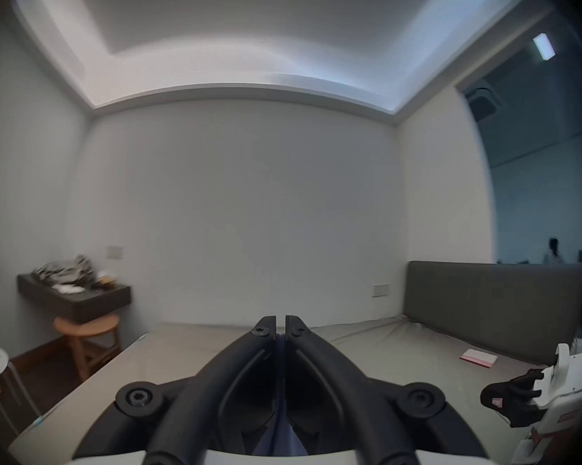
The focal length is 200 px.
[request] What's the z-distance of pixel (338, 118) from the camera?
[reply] approx. 1.6 metres
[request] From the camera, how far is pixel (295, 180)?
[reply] approx. 1.5 metres
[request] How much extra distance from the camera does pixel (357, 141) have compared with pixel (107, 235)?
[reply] approx. 0.5 metres
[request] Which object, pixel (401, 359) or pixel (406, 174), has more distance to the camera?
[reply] pixel (406, 174)
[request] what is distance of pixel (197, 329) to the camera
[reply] approx. 1.1 metres
